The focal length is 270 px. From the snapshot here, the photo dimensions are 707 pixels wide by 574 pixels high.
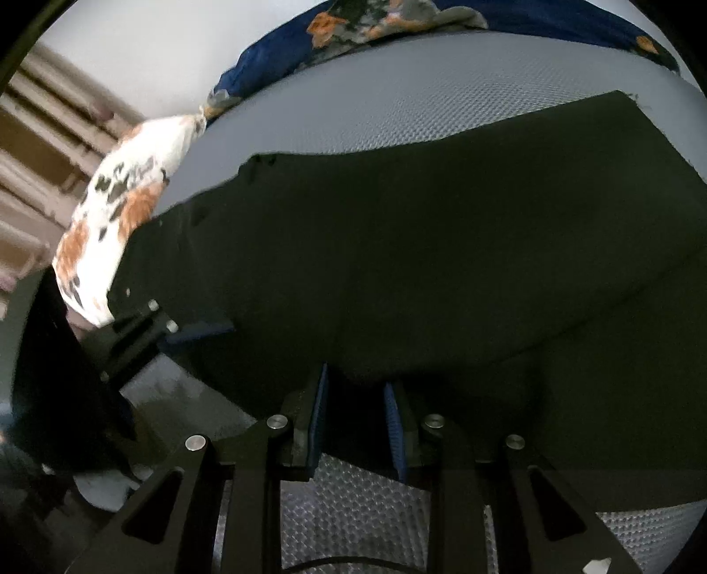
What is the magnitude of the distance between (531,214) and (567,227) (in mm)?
19

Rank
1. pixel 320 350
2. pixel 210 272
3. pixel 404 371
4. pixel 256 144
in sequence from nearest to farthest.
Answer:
pixel 404 371 < pixel 320 350 < pixel 210 272 < pixel 256 144

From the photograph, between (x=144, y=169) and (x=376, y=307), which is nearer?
(x=376, y=307)

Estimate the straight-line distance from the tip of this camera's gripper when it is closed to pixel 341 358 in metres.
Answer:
0.01

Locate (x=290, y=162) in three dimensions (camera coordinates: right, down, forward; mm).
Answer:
(-55, -123, 219)

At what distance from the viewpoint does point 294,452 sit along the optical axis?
0.07 meters

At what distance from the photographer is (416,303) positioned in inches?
4.81

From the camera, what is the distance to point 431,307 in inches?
4.64

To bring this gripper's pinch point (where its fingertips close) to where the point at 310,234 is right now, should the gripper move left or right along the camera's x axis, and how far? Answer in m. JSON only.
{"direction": "left", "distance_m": 0.027}

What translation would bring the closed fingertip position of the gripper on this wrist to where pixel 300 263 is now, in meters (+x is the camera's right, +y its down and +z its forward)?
(-0.033, -0.059, 0.037)

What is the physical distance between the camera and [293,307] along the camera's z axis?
0.16m

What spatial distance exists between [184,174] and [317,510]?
609 millimetres

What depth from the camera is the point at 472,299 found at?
4.31 inches

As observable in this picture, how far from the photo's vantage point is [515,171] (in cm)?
11.4

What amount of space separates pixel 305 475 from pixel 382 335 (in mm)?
75

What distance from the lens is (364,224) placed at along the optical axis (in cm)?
15.1

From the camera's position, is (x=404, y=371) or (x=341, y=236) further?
(x=341, y=236)

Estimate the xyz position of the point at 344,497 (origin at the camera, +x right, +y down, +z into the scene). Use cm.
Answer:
(-0.4, 10.4, 11.6)

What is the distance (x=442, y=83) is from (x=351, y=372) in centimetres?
27.1

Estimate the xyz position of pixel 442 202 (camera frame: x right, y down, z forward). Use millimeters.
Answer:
(47, -51, 130)

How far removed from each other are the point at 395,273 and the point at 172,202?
1.636ft

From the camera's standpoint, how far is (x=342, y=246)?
15.5 cm

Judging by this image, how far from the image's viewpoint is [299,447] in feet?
0.23

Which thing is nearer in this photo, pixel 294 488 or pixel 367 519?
pixel 367 519

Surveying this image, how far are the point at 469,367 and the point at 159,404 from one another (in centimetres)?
29.4

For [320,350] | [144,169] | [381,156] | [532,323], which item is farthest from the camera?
[144,169]

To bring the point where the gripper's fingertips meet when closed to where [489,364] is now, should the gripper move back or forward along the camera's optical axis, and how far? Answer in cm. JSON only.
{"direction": "back", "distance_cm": 2.9}
